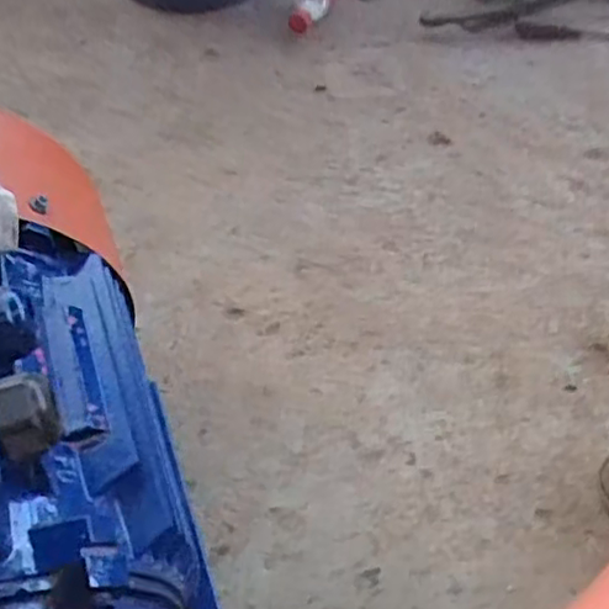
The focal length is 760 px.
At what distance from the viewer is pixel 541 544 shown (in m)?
0.681

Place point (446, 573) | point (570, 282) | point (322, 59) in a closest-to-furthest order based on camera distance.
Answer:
point (446, 573) → point (570, 282) → point (322, 59)

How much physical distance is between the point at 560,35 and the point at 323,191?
1.355ft

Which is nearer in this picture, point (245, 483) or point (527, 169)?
point (245, 483)

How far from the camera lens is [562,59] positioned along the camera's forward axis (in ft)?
3.332

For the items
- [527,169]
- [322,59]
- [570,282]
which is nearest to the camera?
[570,282]

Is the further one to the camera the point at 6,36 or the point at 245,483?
the point at 6,36

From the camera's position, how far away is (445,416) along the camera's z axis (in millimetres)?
762

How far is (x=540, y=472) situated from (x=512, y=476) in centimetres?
2.8

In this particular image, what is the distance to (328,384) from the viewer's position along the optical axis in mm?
779

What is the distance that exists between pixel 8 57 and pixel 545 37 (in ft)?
2.507

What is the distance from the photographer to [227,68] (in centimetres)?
107.0

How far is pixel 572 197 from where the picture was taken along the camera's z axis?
0.918 metres

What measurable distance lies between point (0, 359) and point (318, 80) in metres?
0.736

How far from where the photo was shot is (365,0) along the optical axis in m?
1.056

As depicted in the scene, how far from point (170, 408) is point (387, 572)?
26.0 centimetres

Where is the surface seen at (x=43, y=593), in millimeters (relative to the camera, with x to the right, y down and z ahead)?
(-134, 149, 403)

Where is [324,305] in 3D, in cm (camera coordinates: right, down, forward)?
(2.2, 0.1, 83.6)

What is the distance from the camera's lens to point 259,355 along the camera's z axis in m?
0.805

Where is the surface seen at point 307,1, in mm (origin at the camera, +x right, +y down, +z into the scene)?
(4, -442, 1103)

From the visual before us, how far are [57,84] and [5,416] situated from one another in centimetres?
84.5

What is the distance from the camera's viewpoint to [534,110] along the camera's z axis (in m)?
0.972

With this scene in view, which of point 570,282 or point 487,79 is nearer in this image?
point 570,282
